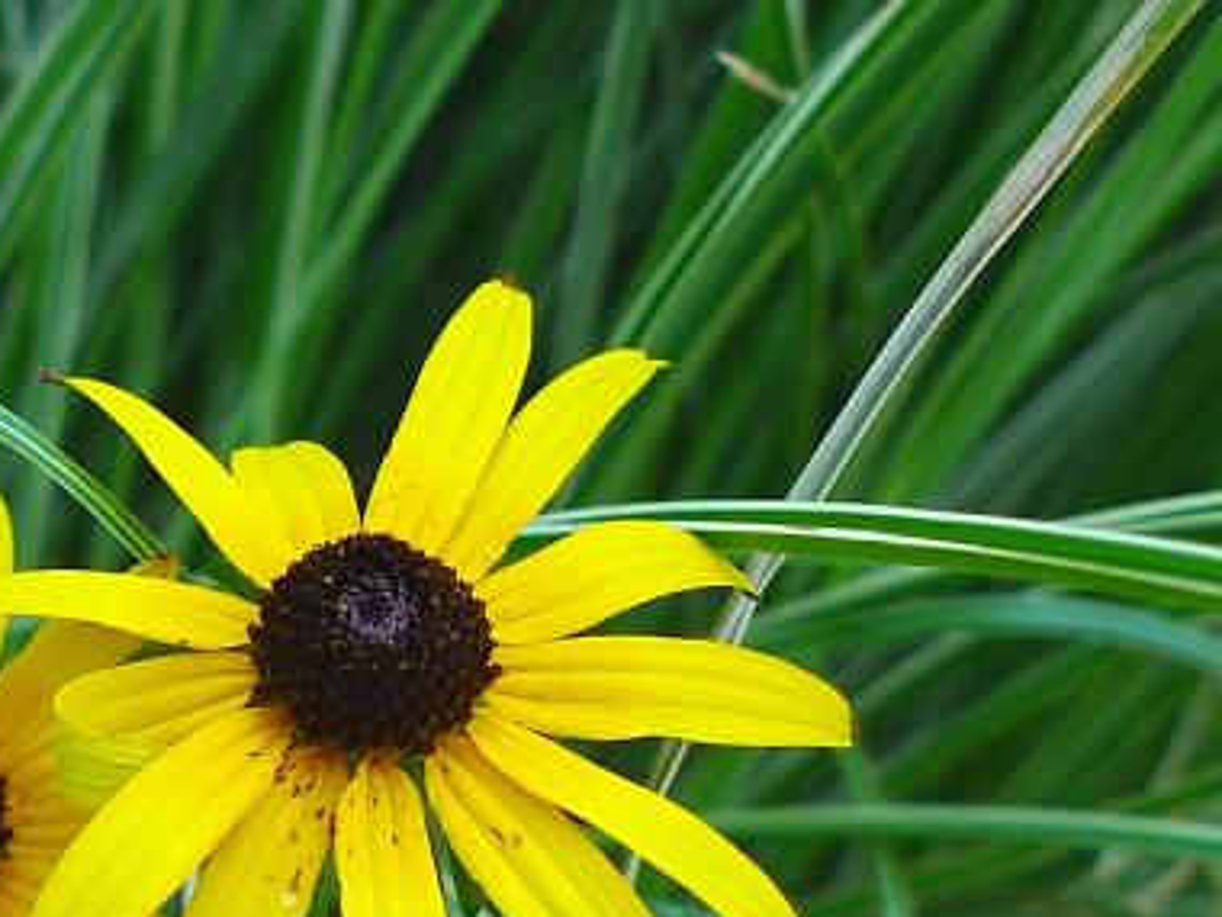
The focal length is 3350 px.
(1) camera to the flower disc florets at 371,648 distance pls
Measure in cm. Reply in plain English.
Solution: The camera sees the flower disc florets at 371,648 at a depth of 24 centimeters.
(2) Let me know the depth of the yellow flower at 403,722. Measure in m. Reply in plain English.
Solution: In this image, the depth of the yellow flower at 403,722 is roughly 0.24 meters.
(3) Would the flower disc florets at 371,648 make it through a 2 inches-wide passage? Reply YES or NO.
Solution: YES
